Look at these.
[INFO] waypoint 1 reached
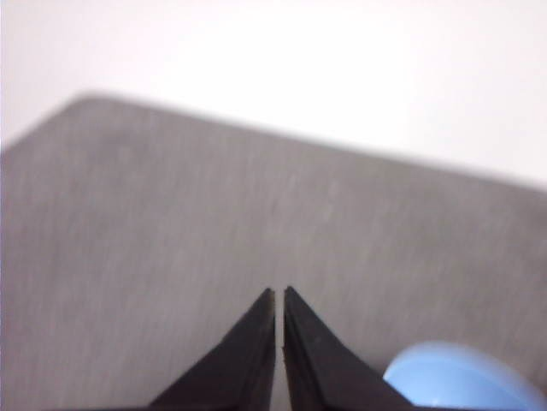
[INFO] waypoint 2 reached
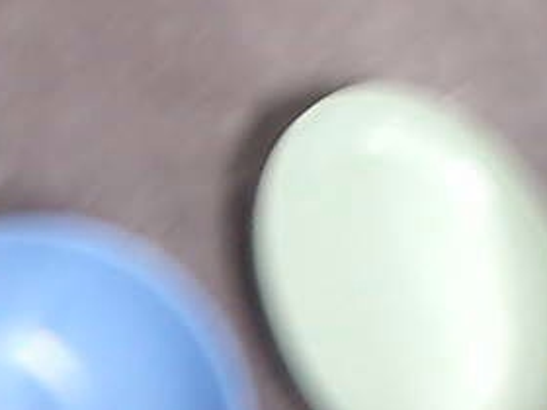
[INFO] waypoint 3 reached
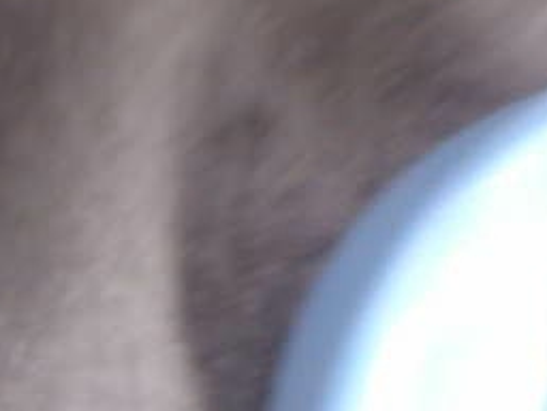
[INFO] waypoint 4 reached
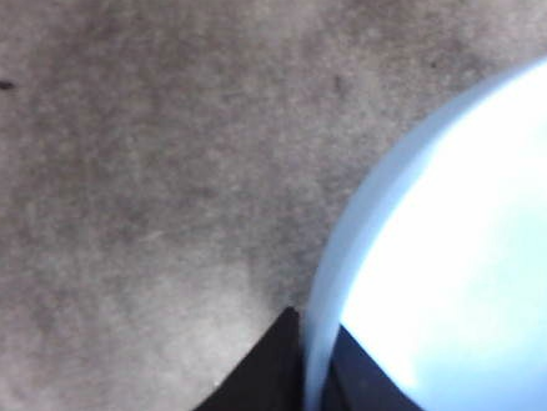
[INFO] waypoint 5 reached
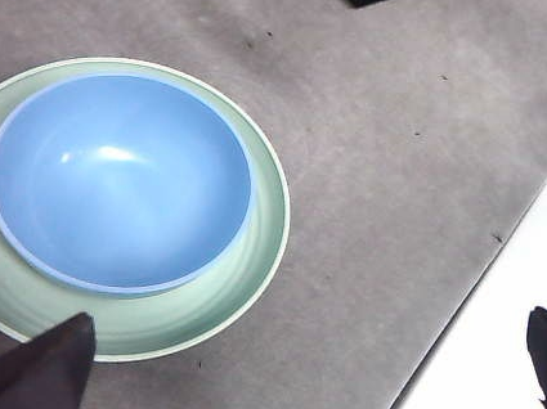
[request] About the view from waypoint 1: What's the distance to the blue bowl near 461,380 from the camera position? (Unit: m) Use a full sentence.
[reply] The image puts the blue bowl near 461,380 at a depth of 0.299 metres.
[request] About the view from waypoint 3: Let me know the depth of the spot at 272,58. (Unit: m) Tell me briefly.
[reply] The depth of the spot at 272,58 is 0.177 metres.
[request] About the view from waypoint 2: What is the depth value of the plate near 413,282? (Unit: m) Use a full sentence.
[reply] The distance from the camera to the plate near 413,282 comes out to 0.444 metres.
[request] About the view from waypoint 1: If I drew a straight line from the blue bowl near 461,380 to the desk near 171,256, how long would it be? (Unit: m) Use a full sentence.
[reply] Taking depth into account, the blue bowl near 461,380 and the desk near 171,256 are 0.280 metres apart.
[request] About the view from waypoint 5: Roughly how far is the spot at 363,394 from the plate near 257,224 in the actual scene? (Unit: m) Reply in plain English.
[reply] Straight-line distance, the spot at 363,394 to the plate near 257,224: 0.124 metres.
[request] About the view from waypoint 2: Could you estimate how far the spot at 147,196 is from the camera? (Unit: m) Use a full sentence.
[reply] The z-distance from the camera to the spot at 147,196 is 0.379 metres.
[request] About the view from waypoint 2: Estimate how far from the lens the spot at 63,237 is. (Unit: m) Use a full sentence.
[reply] The distance from the camera to the spot at 63,237 comes out to 0.306 metres.
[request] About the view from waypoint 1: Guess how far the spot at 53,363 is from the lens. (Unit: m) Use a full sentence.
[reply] In camera coordinates, the spot at 53,363 has a depth of 0.272 metres.
